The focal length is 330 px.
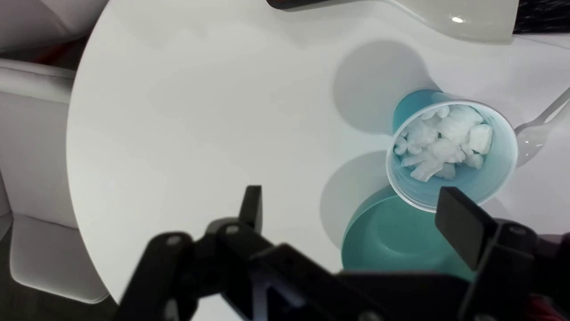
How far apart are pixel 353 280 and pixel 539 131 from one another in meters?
0.36

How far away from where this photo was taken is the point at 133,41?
388 millimetres

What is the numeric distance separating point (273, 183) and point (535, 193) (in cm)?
30.4

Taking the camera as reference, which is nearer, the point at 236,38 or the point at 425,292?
the point at 425,292

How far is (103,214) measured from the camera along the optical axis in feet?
1.67

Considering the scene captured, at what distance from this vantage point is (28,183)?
0.89m

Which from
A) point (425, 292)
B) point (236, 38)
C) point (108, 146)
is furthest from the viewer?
point (108, 146)

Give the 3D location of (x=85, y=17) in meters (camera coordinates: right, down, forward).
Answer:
(-0.417, -0.297, 0.675)

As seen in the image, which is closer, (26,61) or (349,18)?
(349,18)

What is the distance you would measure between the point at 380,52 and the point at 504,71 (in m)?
0.12

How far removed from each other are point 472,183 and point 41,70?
73.7cm

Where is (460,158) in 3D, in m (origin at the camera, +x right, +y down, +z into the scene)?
(0.152, -0.002, 0.288)

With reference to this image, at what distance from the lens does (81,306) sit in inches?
58.48

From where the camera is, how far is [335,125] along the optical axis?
0.38 meters

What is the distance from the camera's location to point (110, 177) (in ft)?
1.56

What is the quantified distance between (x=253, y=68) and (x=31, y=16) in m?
0.57

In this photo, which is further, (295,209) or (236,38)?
(295,209)

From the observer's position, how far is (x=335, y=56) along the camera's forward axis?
0.35m

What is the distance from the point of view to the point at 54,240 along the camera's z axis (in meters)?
0.93

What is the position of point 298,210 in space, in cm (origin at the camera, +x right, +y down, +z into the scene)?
(1.5, 6.6, 43.8)

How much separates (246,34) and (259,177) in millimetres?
175

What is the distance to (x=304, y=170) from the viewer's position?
1.353ft

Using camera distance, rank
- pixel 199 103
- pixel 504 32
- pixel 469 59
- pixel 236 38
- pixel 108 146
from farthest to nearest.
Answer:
pixel 108 146, pixel 199 103, pixel 236 38, pixel 469 59, pixel 504 32
